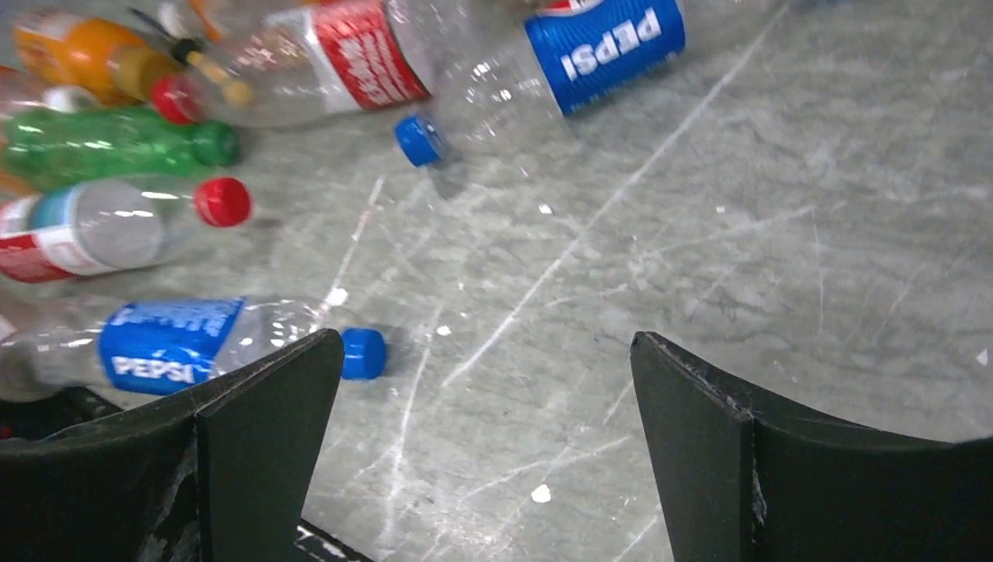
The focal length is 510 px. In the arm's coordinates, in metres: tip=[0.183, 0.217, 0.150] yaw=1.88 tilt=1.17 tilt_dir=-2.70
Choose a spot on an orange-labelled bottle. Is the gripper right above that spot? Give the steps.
Orange-labelled bottle: pixel (84, 52)
Spot straight below the gripper: (572, 381)
Offset right in the picture ≈ -0.354 m
Offset up in the picture ≈ 0.252 m
Picture right, in the arm's axes = (cos(yaw), sin(yaw)) = (cos(1.88), sin(1.88)) = (-0.304, 0.953)
Picture up, in the arm's axes = (-sin(yaw), cos(yaw)) = (-0.953, -0.304)
Move = offset right × picture right + offset up × picture up = -0.354 × (-0.304, 0.953) + 0.252 × (-0.953, -0.304) = (-0.133, -0.414) m
Goal = tip + move = (0.183, 0.217) + (-0.133, -0.414) = (0.050, -0.197) m
Distance to move = √((-0.133)² + (-0.414)²) = 0.435 m
Lined up (within 0.02 m)? 0.435 ≥ 0.02, so no
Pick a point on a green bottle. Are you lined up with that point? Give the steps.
Green bottle: pixel (67, 149)
Spot straight below the gripper: (572, 381)
Offset right in the picture ≈ -0.345 m
Offset up in the picture ≈ 0.167 m
Picture right, in the arm's axes = (cos(yaw), sin(yaw)) = (cos(1.88), sin(1.88)) = (-0.304, 0.953)
Picture up, in the arm's axes = (-sin(yaw), cos(yaw)) = (-0.953, -0.304)
Move = offset right × picture right + offset up × picture up = -0.345 × (-0.304, 0.953) + 0.167 × (-0.953, -0.304) = (-0.054, -0.380) m
Goal = tip + move = (0.183, 0.217) + (-0.054, -0.380) = (0.129, -0.163) m
Distance to move = √((-0.054)² + (-0.380)²) = 0.384 m
Lined up (within 0.02 m)? 0.384 ≥ 0.02, so no
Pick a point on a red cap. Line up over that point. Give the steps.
Red cap: pixel (221, 198)
Spot straight below the gripper: (572, 381)
Offset right in the picture ≈ -0.210 m
Offset up in the picture ≈ 0.115 m
Picture right, in the arm's axes = (cos(yaw), sin(yaw)) = (cos(1.88), sin(1.88)) = (-0.304, 0.953)
Picture up, in the arm's axes = (-sin(yaw), cos(yaw)) = (-0.953, -0.304)
Move = offset right × picture right + offset up × picture up = -0.210 × (-0.304, 0.953) + 0.115 × (-0.953, -0.304) = (-0.046, -0.235) m
Goal = tip + move = (0.183, 0.217) + (-0.046, -0.235) = (0.137, -0.018) m
Distance to move = √((-0.046)² + (-0.235)²) = 0.239 m
Lined up already (within 0.02 m)? 0.239 ≥ 0.02, so no
